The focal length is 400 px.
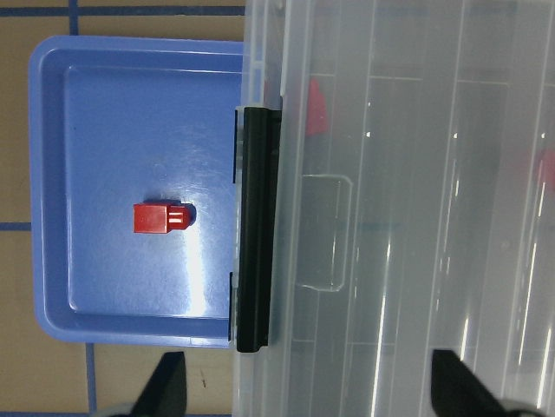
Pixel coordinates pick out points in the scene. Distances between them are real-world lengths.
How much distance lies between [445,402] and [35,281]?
1.474 ft

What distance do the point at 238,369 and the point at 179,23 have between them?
0.362m

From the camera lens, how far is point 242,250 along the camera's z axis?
29.0 centimetres

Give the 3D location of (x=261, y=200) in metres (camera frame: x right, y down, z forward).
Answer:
(-0.014, -0.006, 0.287)

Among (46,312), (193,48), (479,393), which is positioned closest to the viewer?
(479,393)

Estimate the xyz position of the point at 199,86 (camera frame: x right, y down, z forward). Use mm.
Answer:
(-90, -135, 445)

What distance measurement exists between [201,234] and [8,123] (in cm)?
25.1

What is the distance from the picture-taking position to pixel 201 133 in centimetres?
45.1

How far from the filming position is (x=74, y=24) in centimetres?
44.2

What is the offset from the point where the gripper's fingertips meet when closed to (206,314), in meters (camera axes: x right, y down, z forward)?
(-0.099, 0.067, 0.312)

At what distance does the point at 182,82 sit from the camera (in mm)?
445

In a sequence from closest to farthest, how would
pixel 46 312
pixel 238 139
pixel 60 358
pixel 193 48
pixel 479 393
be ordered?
pixel 479 393 → pixel 238 139 → pixel 193 48 → pixel 46 312 → pixel 60 358

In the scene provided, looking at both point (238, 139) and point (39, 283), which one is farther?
point (39, 283)

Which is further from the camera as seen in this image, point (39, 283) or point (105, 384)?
point (105, 384)

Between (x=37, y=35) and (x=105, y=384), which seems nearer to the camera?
(x=37, y=35)

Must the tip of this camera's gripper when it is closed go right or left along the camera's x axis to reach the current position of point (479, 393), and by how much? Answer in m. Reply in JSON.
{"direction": "right", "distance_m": 0.044}

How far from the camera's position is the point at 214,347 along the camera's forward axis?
0.456 m

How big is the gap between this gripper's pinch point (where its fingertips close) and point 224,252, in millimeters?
315

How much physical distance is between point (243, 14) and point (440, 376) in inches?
16.43

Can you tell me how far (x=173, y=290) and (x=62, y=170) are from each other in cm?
18.5

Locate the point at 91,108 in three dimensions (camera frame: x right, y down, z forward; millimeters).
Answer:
(-212, -112, 448)

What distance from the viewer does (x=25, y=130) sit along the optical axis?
452mm

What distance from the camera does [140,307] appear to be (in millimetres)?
472

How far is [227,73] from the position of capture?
443mm

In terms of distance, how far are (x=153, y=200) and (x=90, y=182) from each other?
7.3 centimetres

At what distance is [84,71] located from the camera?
0.444 m

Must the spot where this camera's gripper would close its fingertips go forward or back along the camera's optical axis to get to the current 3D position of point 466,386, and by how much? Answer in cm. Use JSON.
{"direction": "back", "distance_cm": 4.2}
